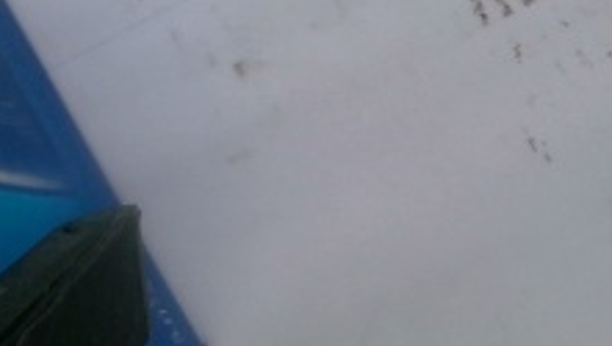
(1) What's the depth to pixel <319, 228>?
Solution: Approx. 0.287 m.
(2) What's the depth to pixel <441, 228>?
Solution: Approx. 0.288 m.
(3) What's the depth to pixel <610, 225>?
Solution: Approx. 0.289 m.
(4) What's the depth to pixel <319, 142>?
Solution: Approx. 0.287 m.
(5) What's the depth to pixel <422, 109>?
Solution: Approx. 0.288 m.
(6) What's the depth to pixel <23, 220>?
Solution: Approx. 0.187 m.
